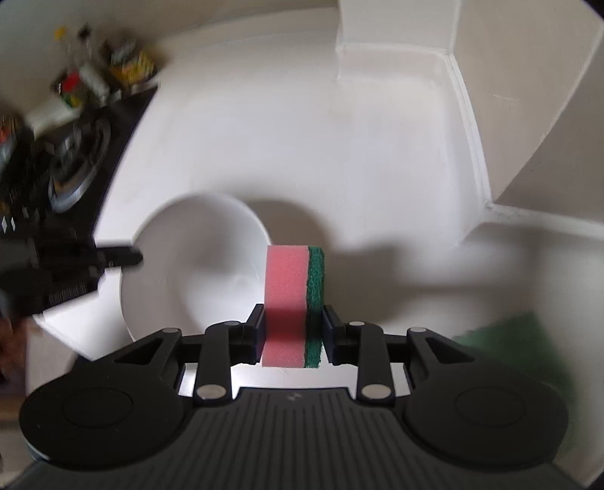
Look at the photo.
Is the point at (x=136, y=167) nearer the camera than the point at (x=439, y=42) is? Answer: No.
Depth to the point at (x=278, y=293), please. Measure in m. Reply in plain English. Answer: Depth: 0.133 meters.
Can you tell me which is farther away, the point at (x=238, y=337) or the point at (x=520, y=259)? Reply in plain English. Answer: My answer is the point at (x=520, y=259).
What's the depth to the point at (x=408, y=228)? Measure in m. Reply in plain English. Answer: Roughly 0.270 meters.
